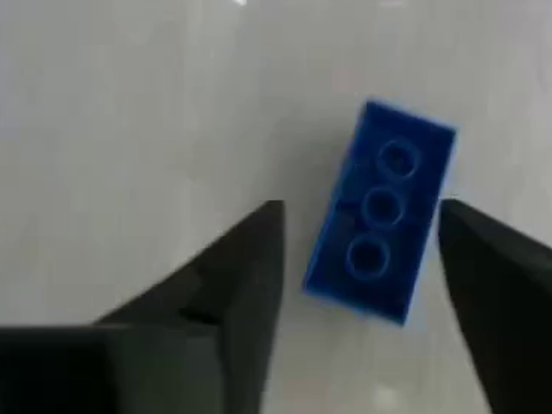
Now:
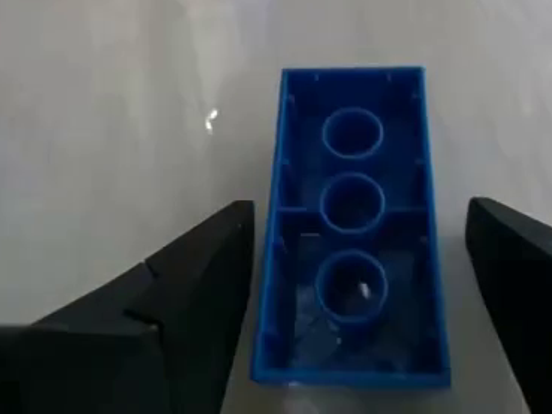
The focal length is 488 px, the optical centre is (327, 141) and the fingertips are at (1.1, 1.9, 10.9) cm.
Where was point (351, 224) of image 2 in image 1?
[378, 219]
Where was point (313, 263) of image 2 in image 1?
[349, 234]
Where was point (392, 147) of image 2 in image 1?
[419, 178]
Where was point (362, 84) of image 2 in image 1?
[415, 127]
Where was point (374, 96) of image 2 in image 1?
[420, 138]
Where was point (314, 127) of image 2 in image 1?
[375, 146]
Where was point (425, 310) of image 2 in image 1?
[403, 286]
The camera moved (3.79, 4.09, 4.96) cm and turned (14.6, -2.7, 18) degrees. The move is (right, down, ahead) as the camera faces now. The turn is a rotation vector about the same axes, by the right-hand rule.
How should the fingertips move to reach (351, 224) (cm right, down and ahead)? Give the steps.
Match in image 1: (378, 219)
Lens distortion: small
With the camera's turn undone = (378, 219) rotated by (-14.6, 2.7, -18) degrees = (450, 328)
Disparity in y = 328 − 224 = 104 px
Pixels from centre = 328 − 141 = 187 px
Depth = (focal length × move down − pixels from centre × move ahead) ÷ disparity = (488 × 4.09 − 187 × 4.96) ÷ 104 = (1995.92 − 927.52) ÷ 104 = 1068.4 ÷ 104 = 10.3 cm
Right of the camera = (x − centre x) × depth ÷ focal length = (351 − 327) × 10.3 ÷ 488 = 0.5 cm
Down from the camera = (y − centre y) × depth ÷ focal length = (224 − 141) × 10.3 ÷ 488 = 1.8 cm
Offset = (right, down, depth) − fingertips = (0.5, 1.8, 10.3) − (1.1, 1.9, 10.9) = (-0.6, -0.1, -0.6) cm
If I closed now, would that point be between the fingertips? yes
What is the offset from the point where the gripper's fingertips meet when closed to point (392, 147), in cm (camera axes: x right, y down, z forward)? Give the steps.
Match in image 1: (419, 178)
Lens distortion: small
With the camera's turn undone = (419, 178) rotated by (-14.6, 2.7, -18) degrees = (475, 271)
Disparity in y = 271 − 147 = 124 px
Pixels from centre = 271 − 141 = 130 px
Depth = (focal length × move down − pixels from centre × move ahead) ÷ disparity = (488 × 4.09 − 130 × 4.96) ÷ 124 = (1995.92 − 644.8) ÷ 124 = 1351.12 ÷ 124 = 10.9 cm
Right of the camera = (x − centre x) × depth ÷ focal length = (392 − 327) × 10.9 ÷ 488 = 1.5 cm
Down from the camera = (y − centre y) × depth ÷ focal length = (147 − 141) × 10.9 ÷ 488 = 0.1 cm
Offset = (right, down, depth) − fingertips = (1.5, 0.1, 10.9) − (1.1, 1.9, 10.9) = (0.4, -1.8, 0.0) cm
If I closed now, would that point be between the fingertips? maybe
